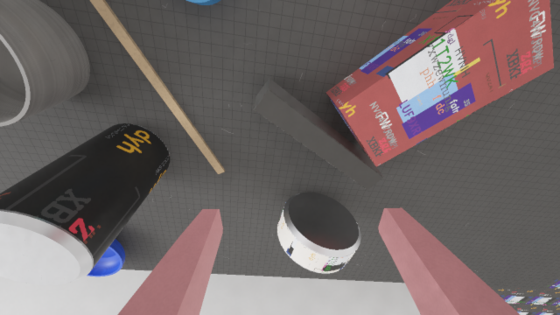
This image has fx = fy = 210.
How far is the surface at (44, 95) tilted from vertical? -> 2°
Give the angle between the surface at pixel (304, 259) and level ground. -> 27°
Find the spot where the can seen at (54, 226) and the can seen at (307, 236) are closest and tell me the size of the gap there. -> 128 millimeters
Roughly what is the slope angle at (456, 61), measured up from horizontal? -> 0°
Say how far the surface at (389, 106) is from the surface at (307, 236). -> 130 millimeters
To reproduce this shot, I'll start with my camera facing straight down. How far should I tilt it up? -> 31°
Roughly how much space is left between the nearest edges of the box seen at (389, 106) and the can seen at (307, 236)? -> 73 millimeters
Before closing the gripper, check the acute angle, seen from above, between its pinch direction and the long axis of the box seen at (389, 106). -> 37°
